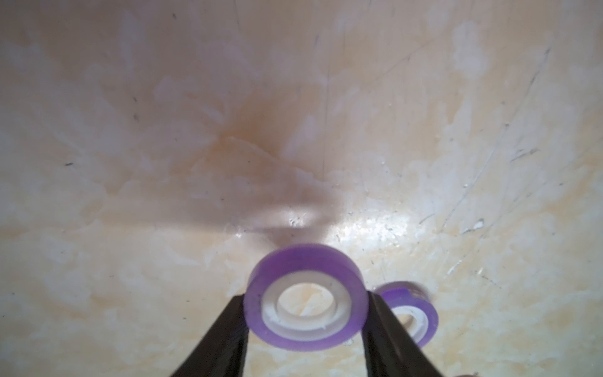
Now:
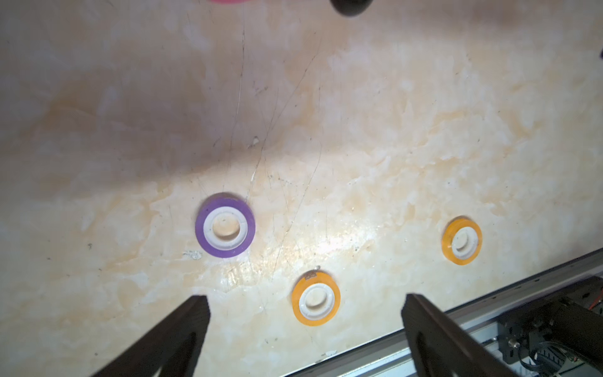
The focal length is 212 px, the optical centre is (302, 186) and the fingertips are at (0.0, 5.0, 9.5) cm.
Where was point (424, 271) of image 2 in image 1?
out of view
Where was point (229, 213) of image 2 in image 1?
[407, 310]
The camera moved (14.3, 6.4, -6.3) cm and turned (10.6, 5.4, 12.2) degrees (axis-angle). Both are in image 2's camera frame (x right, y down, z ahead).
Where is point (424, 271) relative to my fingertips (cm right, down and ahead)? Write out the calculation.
Same point in image 1: out of view, so can't triangulate
Depth by eye ≈ 25.6 cm
Right of the camera ≈ 14.7 cm
Down from the camera ≈ 9.6 cm
From the fingertips = (right, down, depth) - fingertips = (14.7, 9.6, 25.6) - (0.0, 5.0, 9.5) = (14.7, 4.6, 16.1) cm
Would the fingertips close on that exact spot? no
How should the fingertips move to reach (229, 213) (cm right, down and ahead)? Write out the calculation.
Same point in image 1: (407, 310)
Lens distortion: small
With the camera's turn undone = (407, 310) rotated by (-10.6, -5.4, -12.2) degrees = (424, 335)
Shift in x = 424 - 229 = 195 px
Pixels from centre = 424 - 302 = 122 px
Depth = (focal length × move right - pixels from centre × move ahead) / shift = (212 × 14.3 - 122 × (-6.3)) / 195 = (3031.6 - (-768.6)) / 195 = 3800.2 / 195 = 19.5 cm
Right of the camera = (x - centre x) × depth / focal length = (229 - 302) × 19.5 / 212 = -6.7 cm
Down from the camera = (y - centre y) × depth / focal length = (213 - 186) × 19.5 / 212 = 2.5 cm
From the fingertips = (right, down, depth) - fingertips = (-6.7, 2.5, 19.5) - (0.0, 5.0, 9.5) = (-6.7, -2.5, 10.0) cm
Would the fingertips close on that exact spot? no
